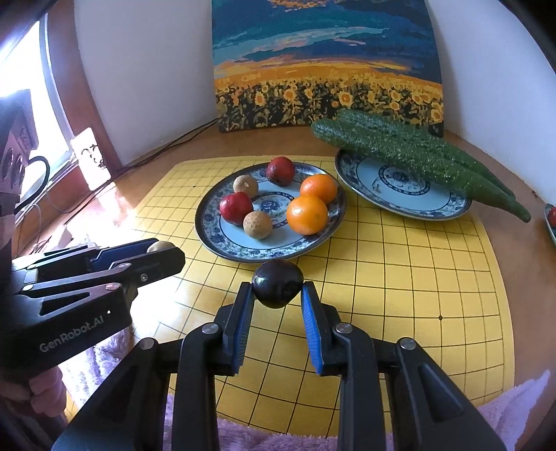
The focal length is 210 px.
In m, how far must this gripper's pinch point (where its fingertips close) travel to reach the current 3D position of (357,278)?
0.062

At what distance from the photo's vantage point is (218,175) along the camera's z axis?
0.285 metres

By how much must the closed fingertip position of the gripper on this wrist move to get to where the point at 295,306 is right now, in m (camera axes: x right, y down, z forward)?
(0.010, 0.015, 0.015)

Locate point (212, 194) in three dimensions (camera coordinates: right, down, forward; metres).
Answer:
(-0.074, -0.044, 0.229)

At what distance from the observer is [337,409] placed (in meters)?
0.090

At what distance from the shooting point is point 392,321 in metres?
0.123

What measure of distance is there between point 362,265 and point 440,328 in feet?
0.267

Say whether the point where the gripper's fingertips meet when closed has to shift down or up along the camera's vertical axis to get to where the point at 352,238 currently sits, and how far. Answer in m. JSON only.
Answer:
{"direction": "up", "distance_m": 0.032}

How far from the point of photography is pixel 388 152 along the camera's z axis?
0.641 feet

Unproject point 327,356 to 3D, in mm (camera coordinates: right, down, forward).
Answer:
(17, 44, 66)

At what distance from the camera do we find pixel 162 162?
381mm

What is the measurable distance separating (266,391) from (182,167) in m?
0.349

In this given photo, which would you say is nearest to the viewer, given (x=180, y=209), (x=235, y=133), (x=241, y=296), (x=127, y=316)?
(x=127, y=316)

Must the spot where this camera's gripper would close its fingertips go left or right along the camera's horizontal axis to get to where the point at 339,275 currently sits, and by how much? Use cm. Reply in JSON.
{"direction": "right", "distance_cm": 4.5}

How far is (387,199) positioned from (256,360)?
186 mm

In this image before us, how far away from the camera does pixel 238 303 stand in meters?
0.097

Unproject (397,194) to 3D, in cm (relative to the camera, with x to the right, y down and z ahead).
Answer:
(12.7, -4.2, 20.0)

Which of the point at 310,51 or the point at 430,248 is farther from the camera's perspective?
the point at 310,51

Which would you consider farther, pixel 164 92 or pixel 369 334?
pixel 164 92

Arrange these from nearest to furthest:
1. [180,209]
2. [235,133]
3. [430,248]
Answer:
1. [430,248]
2. [180,209]
3. [235,133]

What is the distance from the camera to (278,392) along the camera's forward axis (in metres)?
0.104

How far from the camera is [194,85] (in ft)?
1.334

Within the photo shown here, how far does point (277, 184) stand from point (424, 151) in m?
0.169

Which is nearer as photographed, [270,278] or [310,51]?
[270,278]

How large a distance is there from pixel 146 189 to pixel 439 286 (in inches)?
16.44

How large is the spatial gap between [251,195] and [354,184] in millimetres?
107

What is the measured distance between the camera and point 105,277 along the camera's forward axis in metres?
0.075
